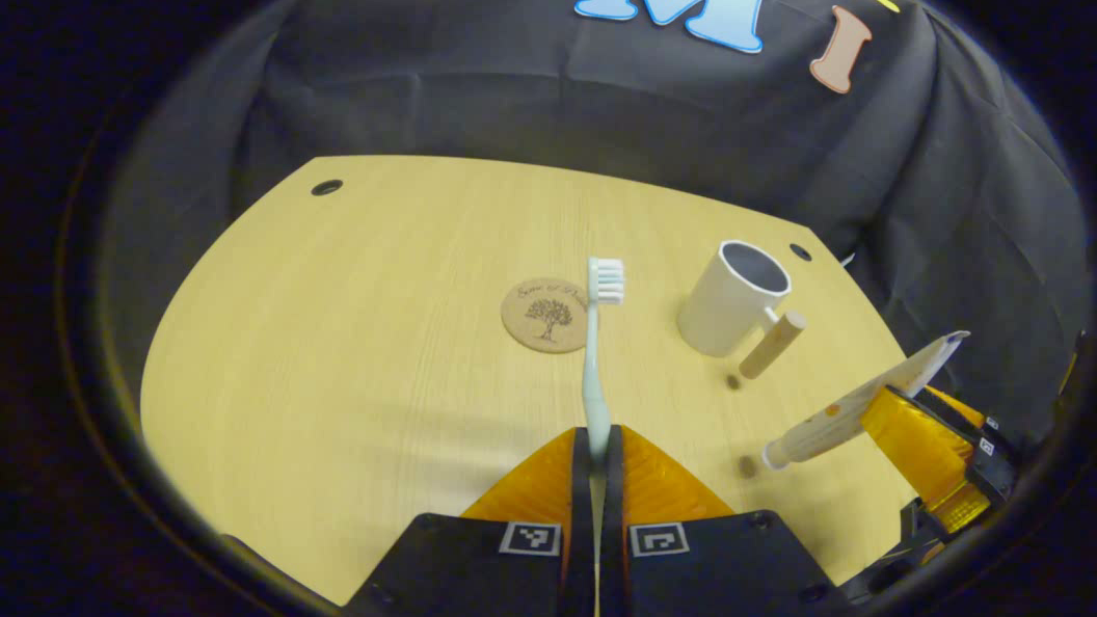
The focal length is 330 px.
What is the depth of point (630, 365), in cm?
32.3
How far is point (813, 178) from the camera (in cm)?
65.1
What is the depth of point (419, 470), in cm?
19.8
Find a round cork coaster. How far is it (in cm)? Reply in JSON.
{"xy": [544, 305], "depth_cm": 35.7}
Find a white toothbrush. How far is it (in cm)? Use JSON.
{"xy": [595, 404], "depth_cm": 14.0}
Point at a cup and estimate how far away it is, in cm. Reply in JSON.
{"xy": [744, 285], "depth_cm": 27.8}
